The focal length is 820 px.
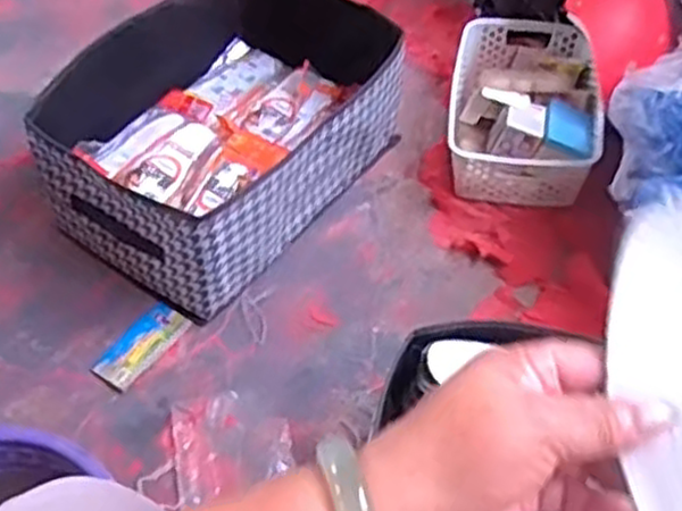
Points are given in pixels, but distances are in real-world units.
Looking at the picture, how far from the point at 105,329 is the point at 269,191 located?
0.898 feet

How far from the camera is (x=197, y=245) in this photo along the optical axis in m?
0.884

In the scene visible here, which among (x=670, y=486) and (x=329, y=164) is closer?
(x=670, y=486)

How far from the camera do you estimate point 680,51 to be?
42.11 inches

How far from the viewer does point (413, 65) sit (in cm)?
135.1

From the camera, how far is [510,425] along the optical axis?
0.294 metres

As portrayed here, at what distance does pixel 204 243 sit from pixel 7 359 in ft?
1.056

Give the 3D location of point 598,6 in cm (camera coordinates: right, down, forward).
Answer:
(33.4, -32.5, 111.6)

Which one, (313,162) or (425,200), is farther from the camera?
(425,200)

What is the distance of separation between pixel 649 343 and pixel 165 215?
0.650 m

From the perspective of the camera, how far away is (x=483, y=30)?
1261mm

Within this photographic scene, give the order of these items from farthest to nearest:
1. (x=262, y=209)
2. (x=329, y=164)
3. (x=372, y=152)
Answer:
(x=372, y=152) → (x=329, y=164) → (x=262, y=209)

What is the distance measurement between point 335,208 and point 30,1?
0.723 meters

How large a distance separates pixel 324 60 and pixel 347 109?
25.5 cm

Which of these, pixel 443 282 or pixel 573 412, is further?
pixel 443 282

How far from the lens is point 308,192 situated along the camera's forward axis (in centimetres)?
103.0

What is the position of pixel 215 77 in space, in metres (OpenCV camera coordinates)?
(-0.185, -0.259, 1.206)

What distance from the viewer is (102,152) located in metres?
1.084

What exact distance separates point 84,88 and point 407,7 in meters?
0.637

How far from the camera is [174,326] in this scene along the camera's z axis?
3.255ft

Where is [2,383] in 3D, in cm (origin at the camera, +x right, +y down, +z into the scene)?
(-40.2, 15.2, 94.6)

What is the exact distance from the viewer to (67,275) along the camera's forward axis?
104.9 centimetres

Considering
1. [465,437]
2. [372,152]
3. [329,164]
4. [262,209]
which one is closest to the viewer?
[465,437]
